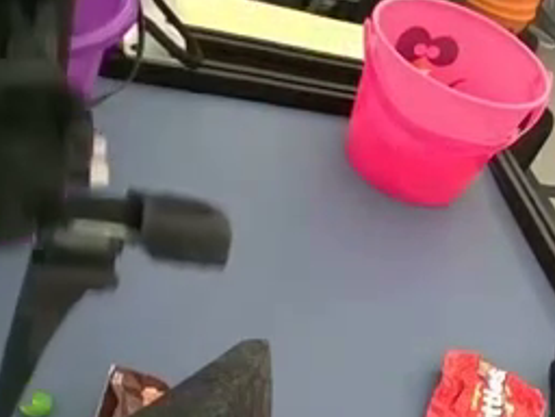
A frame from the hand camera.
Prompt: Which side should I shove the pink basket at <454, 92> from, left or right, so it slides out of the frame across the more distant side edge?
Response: right

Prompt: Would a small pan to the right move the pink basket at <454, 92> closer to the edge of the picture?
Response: no

